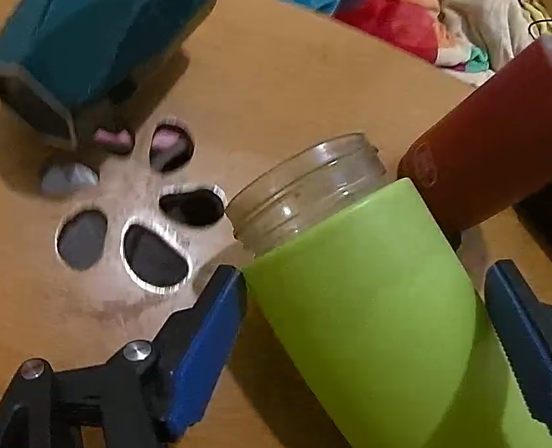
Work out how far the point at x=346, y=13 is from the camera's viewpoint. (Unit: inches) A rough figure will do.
That's 16 inches.
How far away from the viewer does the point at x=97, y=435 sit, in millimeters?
Close to 115 millimeters.
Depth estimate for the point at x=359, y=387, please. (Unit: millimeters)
Looks like 109 millimeters.
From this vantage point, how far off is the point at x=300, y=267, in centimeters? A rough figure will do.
About 11 centimeters.
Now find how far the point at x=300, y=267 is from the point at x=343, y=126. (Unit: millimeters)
Straight line: 126 millimeters.
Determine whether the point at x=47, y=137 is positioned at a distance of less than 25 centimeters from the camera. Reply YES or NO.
YES
